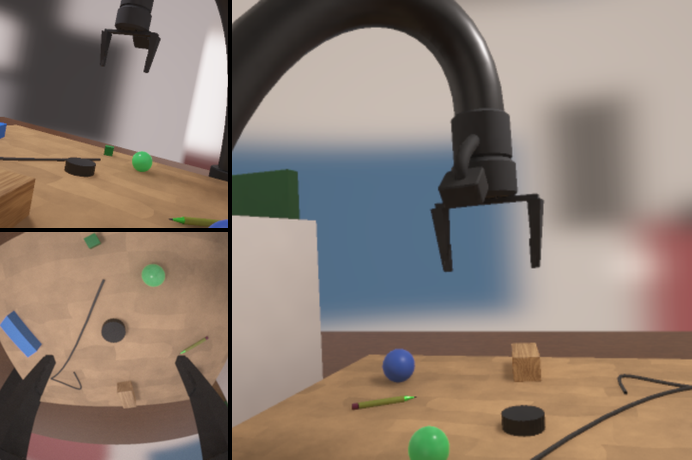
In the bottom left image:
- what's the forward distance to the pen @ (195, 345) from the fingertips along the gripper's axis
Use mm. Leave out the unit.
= 190
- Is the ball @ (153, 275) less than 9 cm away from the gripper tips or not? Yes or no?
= No.
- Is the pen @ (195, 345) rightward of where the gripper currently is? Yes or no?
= Yes.
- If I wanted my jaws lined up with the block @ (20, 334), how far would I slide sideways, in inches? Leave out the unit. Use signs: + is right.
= -9.2
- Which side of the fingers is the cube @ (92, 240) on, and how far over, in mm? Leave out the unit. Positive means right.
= -40
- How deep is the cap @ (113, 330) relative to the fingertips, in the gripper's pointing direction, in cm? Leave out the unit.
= 18.2
